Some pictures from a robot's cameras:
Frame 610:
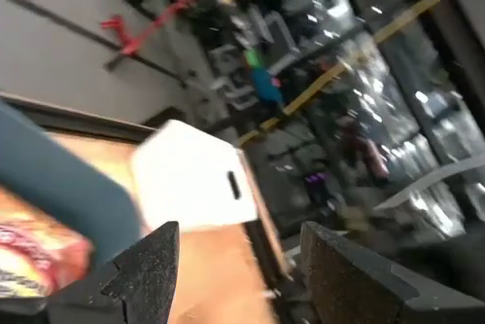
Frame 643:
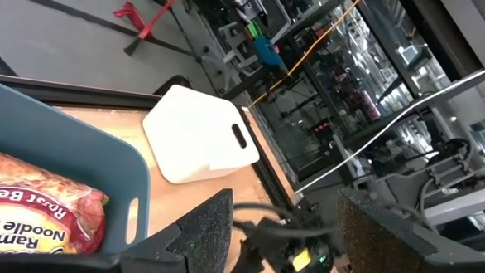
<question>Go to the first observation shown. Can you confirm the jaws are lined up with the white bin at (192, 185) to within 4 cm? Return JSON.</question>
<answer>{"value": false}</answer>
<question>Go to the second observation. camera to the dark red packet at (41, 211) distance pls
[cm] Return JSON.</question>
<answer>{"value_cm": 20.8}</answer>
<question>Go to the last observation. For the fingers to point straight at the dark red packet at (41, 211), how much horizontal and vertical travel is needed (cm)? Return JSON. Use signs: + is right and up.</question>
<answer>{"right_cm": -18.2, "up_cm": -5.9}</answer>
